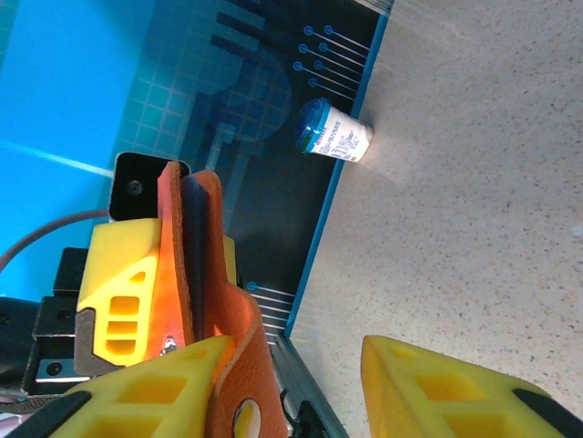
please estimate depth for the point at (435, 84)
(Unit: centimeters) Estimated at 45.8 cm.
please estimate depth for the point at (541, 171)
(Unit: centimeters) Estimated at 28.2 cm.
please estimate depth for the point at (75, 279)
(Unit: centimeters) Estimated at 16.7 cm.
